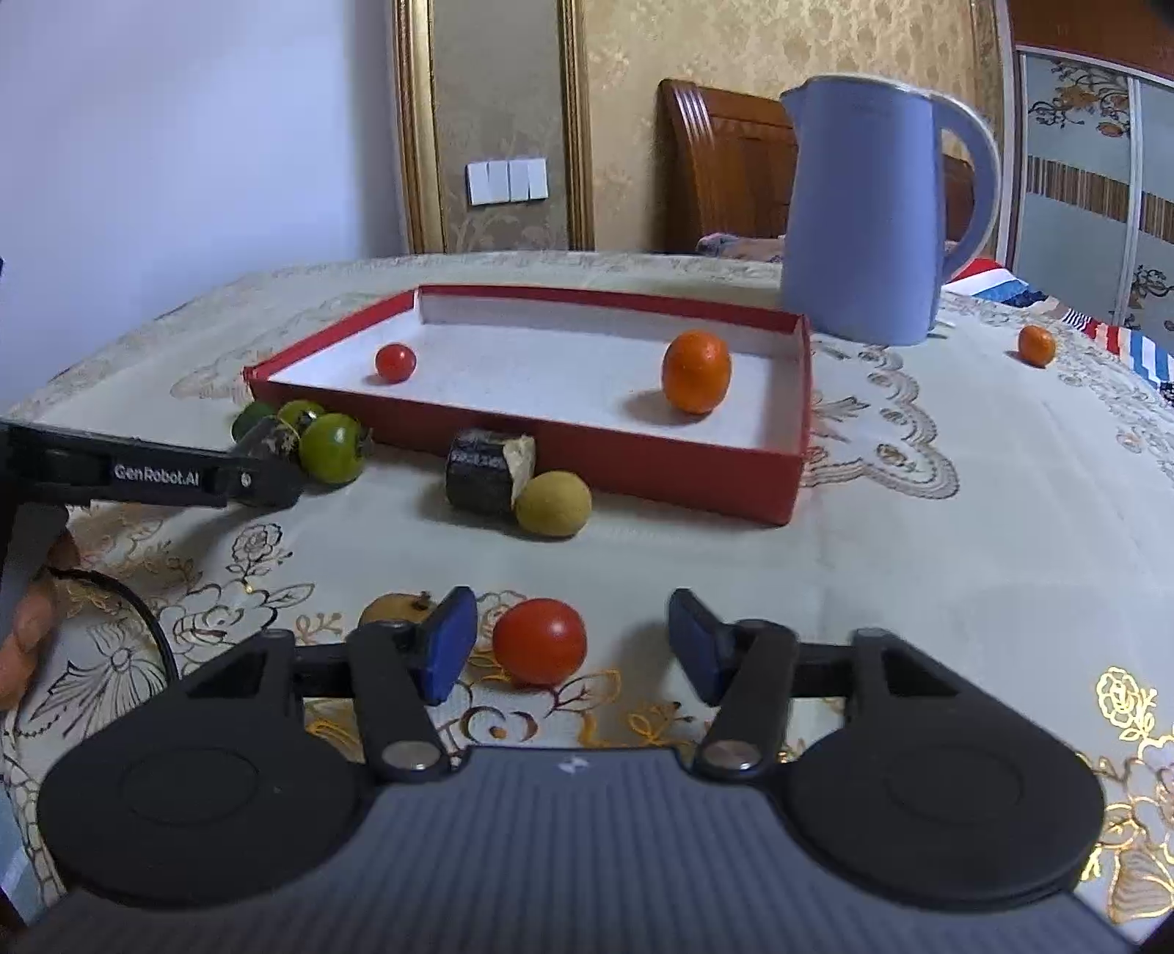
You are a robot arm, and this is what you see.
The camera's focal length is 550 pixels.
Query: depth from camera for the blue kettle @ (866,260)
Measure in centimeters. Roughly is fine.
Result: 38 centimeters
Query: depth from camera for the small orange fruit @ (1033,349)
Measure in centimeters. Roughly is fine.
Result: 37 centimeters
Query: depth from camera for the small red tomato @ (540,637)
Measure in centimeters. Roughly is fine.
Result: 15 centimeters
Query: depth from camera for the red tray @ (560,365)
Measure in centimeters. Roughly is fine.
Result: 36 centimeters
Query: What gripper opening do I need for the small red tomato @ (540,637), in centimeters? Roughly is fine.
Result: 3 centimeters
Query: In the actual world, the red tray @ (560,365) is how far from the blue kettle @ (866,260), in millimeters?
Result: 274 millimeters
